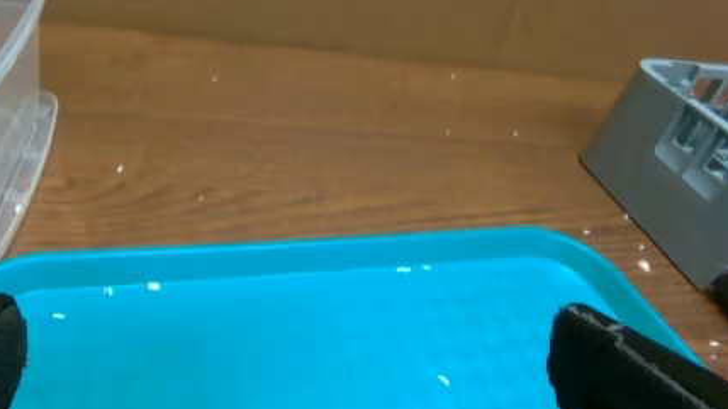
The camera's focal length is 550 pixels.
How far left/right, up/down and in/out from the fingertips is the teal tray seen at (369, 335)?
Go 4.6 cm to the right, 17.0 cm down and 16.0 cm forward.
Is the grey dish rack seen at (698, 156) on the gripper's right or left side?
Hmm, right.
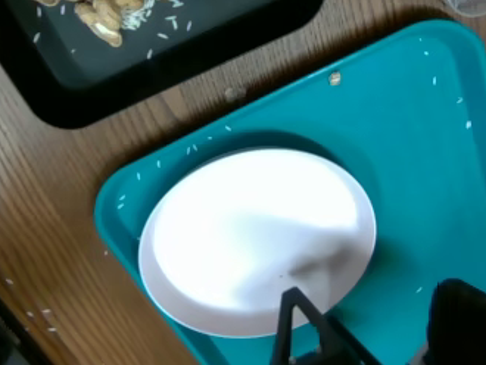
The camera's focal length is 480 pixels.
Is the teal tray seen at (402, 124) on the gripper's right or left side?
Hmm, right.
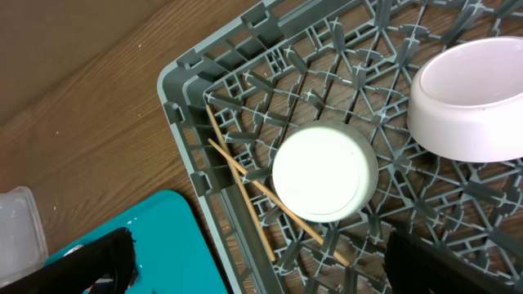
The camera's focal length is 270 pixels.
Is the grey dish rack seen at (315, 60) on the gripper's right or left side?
Hmm, right.
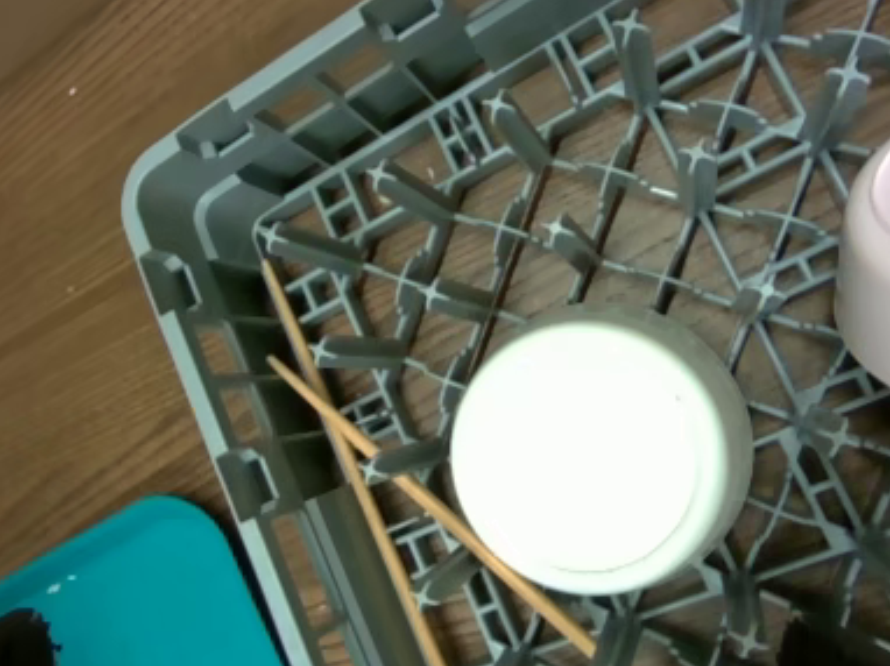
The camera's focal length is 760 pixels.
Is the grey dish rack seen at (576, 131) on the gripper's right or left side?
Hmm, right.
